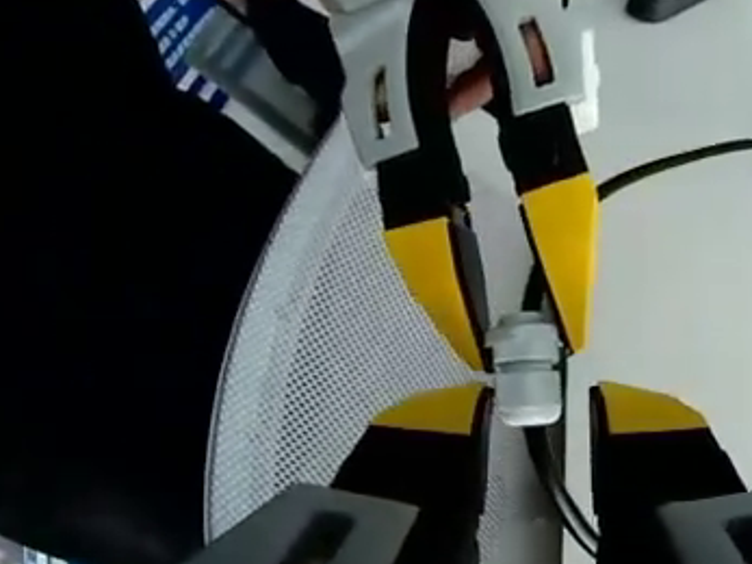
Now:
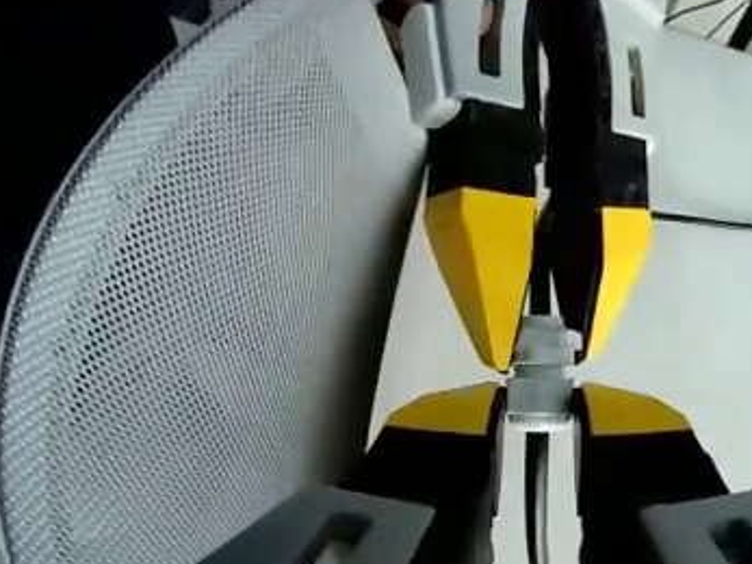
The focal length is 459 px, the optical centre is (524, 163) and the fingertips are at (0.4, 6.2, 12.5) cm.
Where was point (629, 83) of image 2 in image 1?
[527, 58]
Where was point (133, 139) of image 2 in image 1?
[278, 272]
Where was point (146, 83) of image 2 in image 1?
[274, 229]
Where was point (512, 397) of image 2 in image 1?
[500, 394]
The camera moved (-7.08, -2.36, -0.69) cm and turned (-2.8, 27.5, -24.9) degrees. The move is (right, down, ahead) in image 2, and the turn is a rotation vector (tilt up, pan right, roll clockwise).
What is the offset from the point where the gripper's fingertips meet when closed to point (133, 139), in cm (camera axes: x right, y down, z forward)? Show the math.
Match in image 1: (278, 272)
Lens distortion: too large to triangulate
Depth ≈ 14.2 cm
Right of the camera ≈ -16.6 cm
Down from the camera ≈ -1.0 cm
From the fingertips = (right, down, depth) - fingertips = (-16.6, -1.0, 14.2) - (0.4, 6.2, 12.5) = (-17.0, -7.2, 1.7) cm
Between the fingers? no
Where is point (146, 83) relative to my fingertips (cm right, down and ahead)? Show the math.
Match in image 1: (274, 229)
Lens distortion: too large to triangulate
Depth ≈ 15.0 cm
Right of the camera ≈ -16.8 cm
Down from the camera ≈ -3.6 cm
From the fingertips = (right, down, depth) - fingertips = (-16.8, -3.6, 15.0) - (0.4, 6.2, 12.5) = (-17.2, -9.8, 2.5) cm
Between the fingers? no
